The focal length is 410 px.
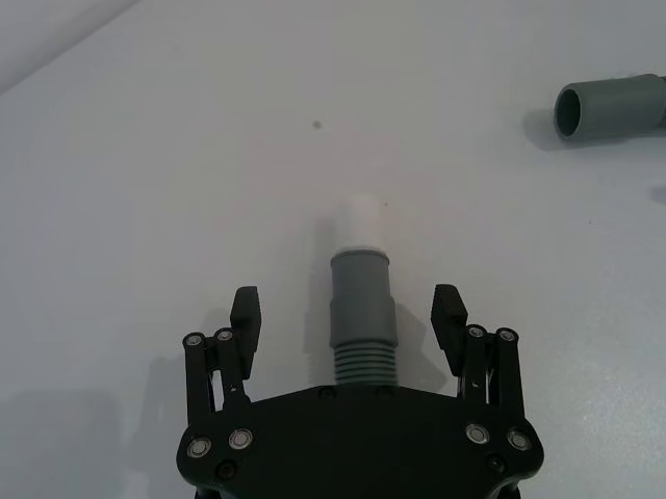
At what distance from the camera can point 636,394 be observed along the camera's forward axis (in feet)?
0.571

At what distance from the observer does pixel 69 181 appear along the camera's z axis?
9.42 inches

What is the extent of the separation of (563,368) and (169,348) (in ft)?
0.594

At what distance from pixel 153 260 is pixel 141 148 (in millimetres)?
81

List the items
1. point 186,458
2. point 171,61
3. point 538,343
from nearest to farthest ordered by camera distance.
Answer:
point 186,458 < point 538,343 < point 171,61

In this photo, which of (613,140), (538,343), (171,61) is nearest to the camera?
(538,343)

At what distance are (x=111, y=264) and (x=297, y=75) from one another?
168 millimetres

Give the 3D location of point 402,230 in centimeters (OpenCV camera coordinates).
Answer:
(3.7, -1.1, 21.8)

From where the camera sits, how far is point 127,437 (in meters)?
0.177

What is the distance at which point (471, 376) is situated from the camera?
0.417 feet

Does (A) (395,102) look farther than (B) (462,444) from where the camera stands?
Yes

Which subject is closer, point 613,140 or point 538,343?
point 538,343

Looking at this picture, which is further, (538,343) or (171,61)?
(171,61)

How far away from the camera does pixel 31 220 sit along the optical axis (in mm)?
226

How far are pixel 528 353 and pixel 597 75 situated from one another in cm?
19.0

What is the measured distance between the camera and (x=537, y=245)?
8.21 inches

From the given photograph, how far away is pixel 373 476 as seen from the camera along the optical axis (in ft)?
0.279

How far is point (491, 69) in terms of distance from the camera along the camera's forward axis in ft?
0.879

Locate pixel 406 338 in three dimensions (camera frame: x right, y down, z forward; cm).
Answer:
(3.5, 4.1, 19.2)

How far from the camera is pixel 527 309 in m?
0.194

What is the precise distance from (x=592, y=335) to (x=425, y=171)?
118 millimetres

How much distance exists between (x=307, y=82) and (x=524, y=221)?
16.3 centimetres

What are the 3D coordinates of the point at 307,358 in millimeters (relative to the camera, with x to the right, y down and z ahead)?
(-11, 49, 190)
